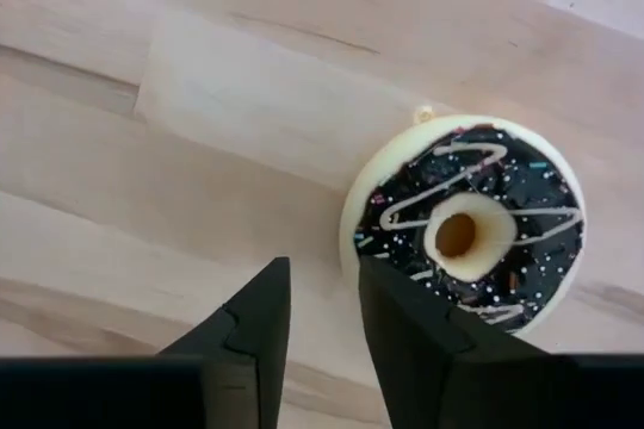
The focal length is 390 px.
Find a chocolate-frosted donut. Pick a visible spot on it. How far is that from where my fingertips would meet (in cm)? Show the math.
Where the fingertips would meet: at (332, 278), depth ≈ 10.9 cm
Chocolate-frosted donut: at (519, 179), depth ≈ 12.4 cm
Ahead = object depth − fingertip depth = 12.4 − 10.9 = 1.5 cm
Right of the fingertips ≈ 6.1 cm
Down from the fingertips ≈ -2.9 cm
Total distance = √(ahead² + right² + down²) = √(1.5² + 6.1² + (-2.9)²) = 6.9 cm
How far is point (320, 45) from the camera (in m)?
0.145
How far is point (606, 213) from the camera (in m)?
0.153
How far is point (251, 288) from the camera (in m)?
0.083
